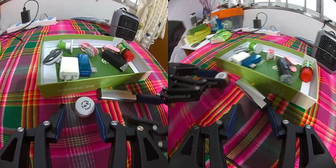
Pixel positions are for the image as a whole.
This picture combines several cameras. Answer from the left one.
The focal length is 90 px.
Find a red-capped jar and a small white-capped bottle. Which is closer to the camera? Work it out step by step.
Red-capped jar: pixel (125, 51), depth ≈ 20.5 cm
Small white-capped bottle: pixel (84, 109), depth ≈ 11.3 cm
Compare the depths: 11.3 < 20.5
Closer to the camera: small white-capped bottle
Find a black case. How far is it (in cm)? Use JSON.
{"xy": [114, 60], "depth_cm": 18.6}
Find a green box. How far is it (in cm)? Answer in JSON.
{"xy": [94, 83], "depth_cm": 12.9}
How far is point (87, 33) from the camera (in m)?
0.285
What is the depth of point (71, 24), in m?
0.360
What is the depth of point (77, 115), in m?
0.121
